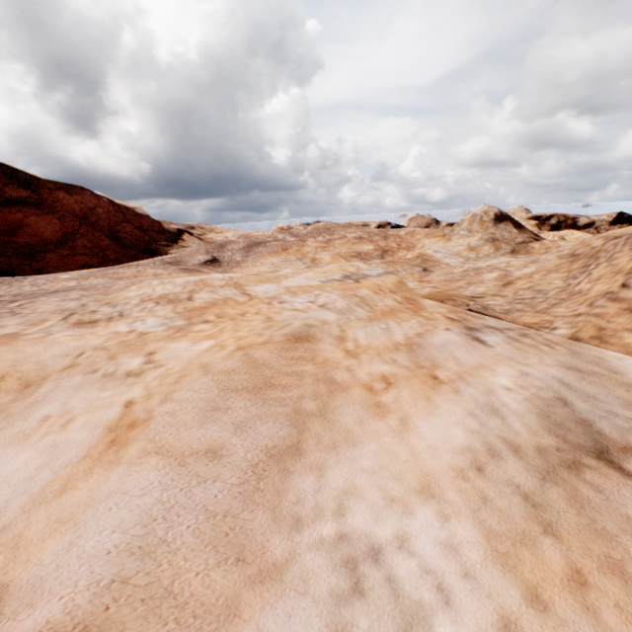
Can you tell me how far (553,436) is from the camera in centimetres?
244

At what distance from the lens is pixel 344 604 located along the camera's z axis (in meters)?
1.52

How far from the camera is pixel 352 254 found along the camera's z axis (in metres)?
17.6

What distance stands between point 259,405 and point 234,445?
20.2 inches

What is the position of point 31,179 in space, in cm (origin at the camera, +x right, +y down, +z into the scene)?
(-1924, -924, 2134)

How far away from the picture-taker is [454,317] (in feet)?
16.0

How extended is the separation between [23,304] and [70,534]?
5970 millimetres

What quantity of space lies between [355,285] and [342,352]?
2755 millimetres

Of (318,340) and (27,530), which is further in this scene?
(318,340)

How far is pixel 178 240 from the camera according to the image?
34.2 metres

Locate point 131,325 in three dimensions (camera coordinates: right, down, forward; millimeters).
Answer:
(-2905, 148, 4984)

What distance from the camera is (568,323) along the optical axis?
548cm

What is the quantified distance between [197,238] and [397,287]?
35842 millimetres

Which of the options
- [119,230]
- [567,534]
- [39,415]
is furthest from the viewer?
[119,230]

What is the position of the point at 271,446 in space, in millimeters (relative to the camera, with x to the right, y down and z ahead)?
(-355, 1034, 2496)

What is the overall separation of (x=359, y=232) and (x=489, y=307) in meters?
17.0

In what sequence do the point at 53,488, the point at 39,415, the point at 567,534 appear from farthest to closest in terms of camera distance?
the point at 39,415, the point at 53,488, the point at 567,534

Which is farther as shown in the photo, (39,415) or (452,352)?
(452,352)

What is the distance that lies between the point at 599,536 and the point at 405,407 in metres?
1.40

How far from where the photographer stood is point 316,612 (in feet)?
4.93

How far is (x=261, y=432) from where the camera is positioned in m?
2.63

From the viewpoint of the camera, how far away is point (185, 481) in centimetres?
215

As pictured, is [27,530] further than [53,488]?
No
